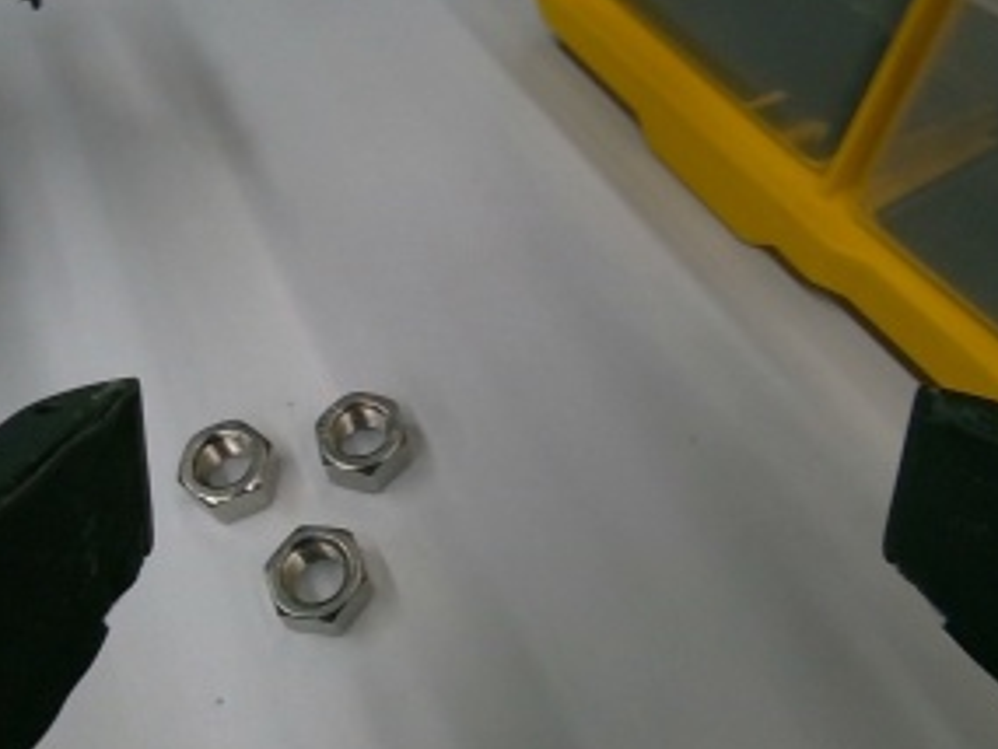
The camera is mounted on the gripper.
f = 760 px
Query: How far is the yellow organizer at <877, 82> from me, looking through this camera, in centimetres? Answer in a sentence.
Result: The yellow organizer at <877, 82> appears at a camera distance of 17.3 cm.
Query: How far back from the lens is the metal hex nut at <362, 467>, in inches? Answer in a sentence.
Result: The depth of the metal hex nut at <362, 467> is 7.1 in.
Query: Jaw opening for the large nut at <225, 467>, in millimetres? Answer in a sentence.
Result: Measured across, the large nut at <225, 467> comes to 24 mm.
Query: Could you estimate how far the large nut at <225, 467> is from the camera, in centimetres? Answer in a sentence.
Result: The large nut at <225, 467> sits 19.0 cm from the camera.
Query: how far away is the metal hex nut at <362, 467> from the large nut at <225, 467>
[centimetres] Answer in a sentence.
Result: The 3D distance between the large nut at <225, 467> and the metal hex nut at <362, 467> comes to 3.6 cm.
